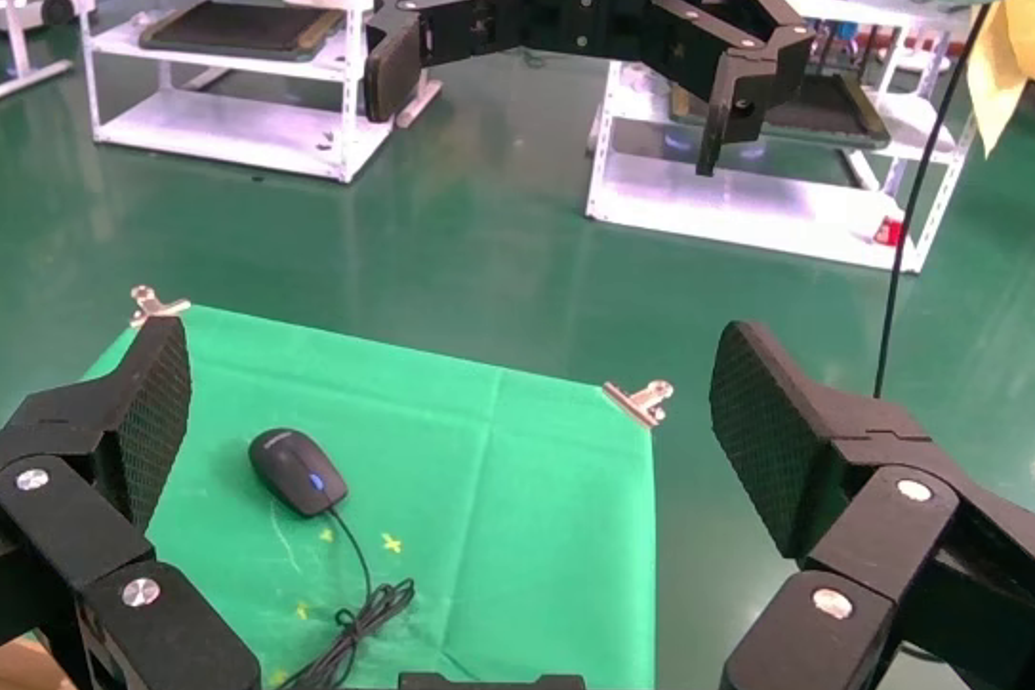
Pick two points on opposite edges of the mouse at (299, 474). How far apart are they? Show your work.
Physical size ≈ 9.3 cm
Endpoints: (266, 432), (326, 508)
Apparent size = √((326 - 266)² + (508 - 432)²) = 97 px
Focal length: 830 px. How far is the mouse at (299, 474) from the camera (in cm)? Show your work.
Distance from the camera = focal length × physical size / apparent size = 830 × 9.3 / 97 = 79.6 cm
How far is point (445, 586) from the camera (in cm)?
70.3
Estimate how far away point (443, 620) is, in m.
0.67
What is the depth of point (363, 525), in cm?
75.3
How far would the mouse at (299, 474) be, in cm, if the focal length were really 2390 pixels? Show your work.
Distance from the camera = focal length × physical size / apparent size = 2390 × 9.3 / 97 = 229.1 cm
